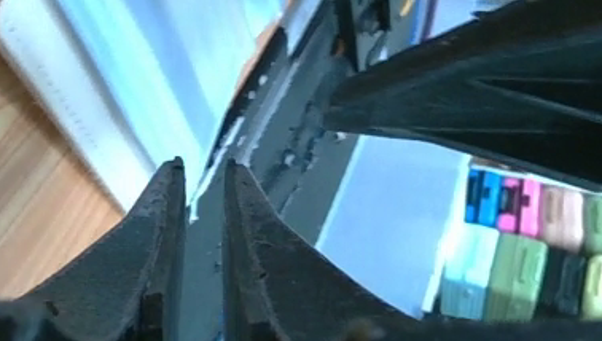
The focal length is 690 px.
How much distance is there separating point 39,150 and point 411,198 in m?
0.46

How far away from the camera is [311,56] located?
0.31m

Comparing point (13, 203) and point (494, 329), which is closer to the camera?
point (494, 329)

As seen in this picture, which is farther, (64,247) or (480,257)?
(480,257)

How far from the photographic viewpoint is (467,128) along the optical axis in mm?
186

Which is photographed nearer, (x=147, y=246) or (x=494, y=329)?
(x=494, y=329)

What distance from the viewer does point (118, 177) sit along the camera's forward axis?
171 mm

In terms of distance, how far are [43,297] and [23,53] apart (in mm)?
63

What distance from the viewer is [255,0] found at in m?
0.22

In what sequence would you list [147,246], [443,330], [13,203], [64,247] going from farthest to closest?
[64,247] > [13,203] > [147,246] > [443,330]

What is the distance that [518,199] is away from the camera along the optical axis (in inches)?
168.53

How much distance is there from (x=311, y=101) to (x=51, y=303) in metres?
0.25

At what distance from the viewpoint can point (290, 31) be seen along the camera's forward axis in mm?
279

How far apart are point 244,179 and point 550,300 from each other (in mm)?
4232

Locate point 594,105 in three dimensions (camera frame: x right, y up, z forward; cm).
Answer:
(6.9, 1.6, 17.4)

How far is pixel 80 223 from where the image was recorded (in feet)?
0.56

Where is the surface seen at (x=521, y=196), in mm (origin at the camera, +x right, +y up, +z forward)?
(1275, -140, 4284)

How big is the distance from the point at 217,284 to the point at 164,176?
135mm

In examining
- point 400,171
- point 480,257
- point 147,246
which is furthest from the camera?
point 480,257

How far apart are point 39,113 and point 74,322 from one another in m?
0.09

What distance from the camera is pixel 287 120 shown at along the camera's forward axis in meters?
0.29

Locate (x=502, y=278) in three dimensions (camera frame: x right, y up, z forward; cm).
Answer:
(111.2, -59.1, 413.7)

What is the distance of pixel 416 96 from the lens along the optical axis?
17.1 cm
